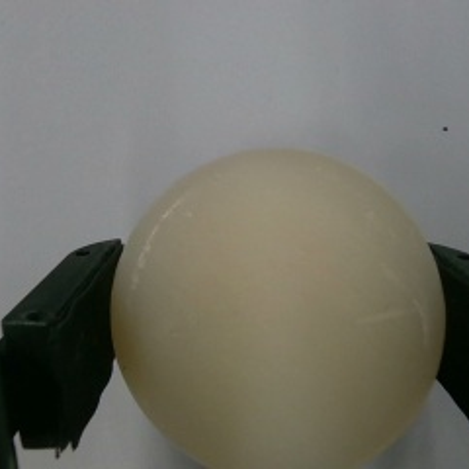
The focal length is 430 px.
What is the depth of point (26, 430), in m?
0.07
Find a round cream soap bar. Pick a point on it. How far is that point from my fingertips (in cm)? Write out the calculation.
Where the fingertips would meet: pixel (257, 259), depth ≈ 11.2 cm
Round cream soap bar: pixel (278, 296), depth ≈ 6.6 cm
Ahead = object depth − fingertip depth = 6.6 − 11.2 = -4.6 cm
Right of the fingertips ≈ 0.0 cm
Down from the fingertips ≈ 0.3 cm
Straight-line distance = √(ahead² + right² + down²) = √((-4.6)² + 0.0² + 0.3²) = 4.6 cm
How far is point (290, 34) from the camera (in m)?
0.12
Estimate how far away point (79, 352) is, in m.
0.07
